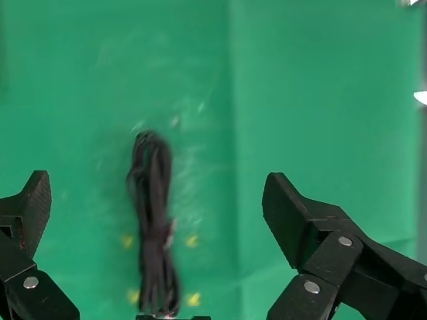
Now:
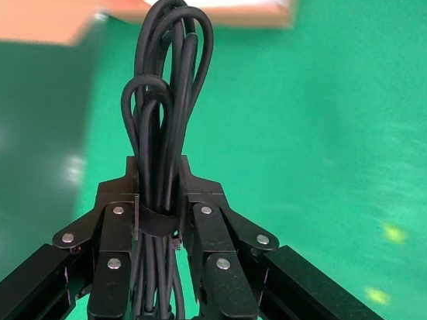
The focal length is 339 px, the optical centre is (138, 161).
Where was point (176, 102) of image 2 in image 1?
moved
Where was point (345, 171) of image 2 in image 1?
[72, 210]
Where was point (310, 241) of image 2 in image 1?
[68, 278]
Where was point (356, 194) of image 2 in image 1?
[87, 227]
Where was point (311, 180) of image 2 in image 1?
[50, 225]
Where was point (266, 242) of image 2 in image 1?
on the gripper
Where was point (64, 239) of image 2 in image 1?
on the gripper
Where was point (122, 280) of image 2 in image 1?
on the gripper
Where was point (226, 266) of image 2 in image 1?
on the gripper
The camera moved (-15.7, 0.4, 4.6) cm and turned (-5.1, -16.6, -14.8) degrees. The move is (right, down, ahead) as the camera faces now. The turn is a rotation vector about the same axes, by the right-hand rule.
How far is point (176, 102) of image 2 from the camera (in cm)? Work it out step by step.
Same point in image 1: it moved, so can't triangulate
Estimated depth ~ 13.7 cm
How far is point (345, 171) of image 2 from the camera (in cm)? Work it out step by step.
Same point in image 1: (72, 210)
Lens distortion: small
Without the rotation = (72, 210) rotated by (5.1, 16.6, 14.8) degrees = (164, 174)
Shift in x = 164 - 345 = -181 px
Pixels from centre = 164 - 138 = 26 px
Depth = (focal length * move right - pixels from centre * move ahead) / shift = (339 * (-15.7) - 26 * 4.6) / (-181) = (-5322.3 - 119.6) / (-181) = -5441.9 / (-181) = 30.1 cm
